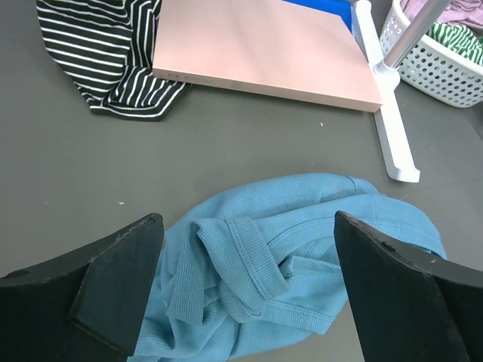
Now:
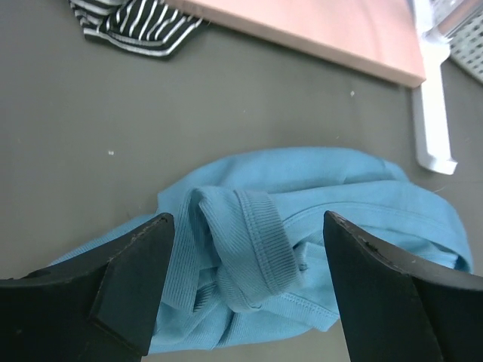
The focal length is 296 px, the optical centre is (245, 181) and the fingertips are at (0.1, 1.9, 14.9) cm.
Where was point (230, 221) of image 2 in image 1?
[222, 243]
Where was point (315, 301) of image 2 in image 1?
[310, 307]
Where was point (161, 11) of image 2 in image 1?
[151, 83]
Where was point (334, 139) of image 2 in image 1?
[310, 165]
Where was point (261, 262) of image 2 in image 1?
[252, 276]
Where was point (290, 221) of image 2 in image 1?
[277, 240]
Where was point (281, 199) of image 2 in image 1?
[266, 222]
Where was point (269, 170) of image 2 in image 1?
[253, 199]
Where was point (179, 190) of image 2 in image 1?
[181, 226]
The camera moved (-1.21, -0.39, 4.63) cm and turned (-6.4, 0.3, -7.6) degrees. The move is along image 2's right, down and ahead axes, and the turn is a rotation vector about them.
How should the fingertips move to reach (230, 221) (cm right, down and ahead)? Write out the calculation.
Match in image 1: (222, 243)
Lens distortion: small
Corrected for the turn = (222, 243) rotated by (6.4, -0.3, 7.6) degrees = (215, 206)
Disparity in x = 215 − 230 = -15 px
Pixels from centre = 215 − 245 = -30 px
Depth = (focal length × move right − pixels from centre × move ahead) / disparity = (296 × (-1.21) − (-30) × 4.63) / (-15) = (-358.16 − (-138.9)) / (-15) = -219.26 / (-15) = 14.6 cm
Right of the camera = (x − centre x) × depth / focal length = (230 − 245) × 14.6 / 296 = -0.7 cm
Down from the camera = (y − centre y) × depth / focal length = (221 − 181) × 14.6 / 296 = 2.0 cm
From the fingertips = (right, down, depth) − fingertips = (-0.7, 2.0, 14.6) − (0.1, 1.9, 14.9) = (-0.8, 0.1, -0.3) cm
Between the fingers? yes
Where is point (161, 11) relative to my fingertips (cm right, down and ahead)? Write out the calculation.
Match in image 1: (151, 83)
Lens distortion: small
Corrected for the turn = (151, 83) rotated by (6.4, -0.3, 7.6) degrees = (162, 32)
Disparity in y = 32 − 11 = 21 px
Pixels from centre = 32 − 181 = -149 px
Depth = (focal length × move down − pixels from centre × move ahead) / disparity = (296 × (-0.39) − (-149) × 4.63) / 21 = (-115.44 − (-689.87)) / 21 = 574.43 / 21 = 27.4 cm
Right of the camera ≈ -7.9 cm
Down from the camera ≈ -16.0 cm
From the fingertips = (right, down, depth) − fingertips = (-7.9, -16.0, 27.4) − (0.1, 1.9, 14.9) = (-8.0, -17.9, 12.5) cm
Between the fingers? no
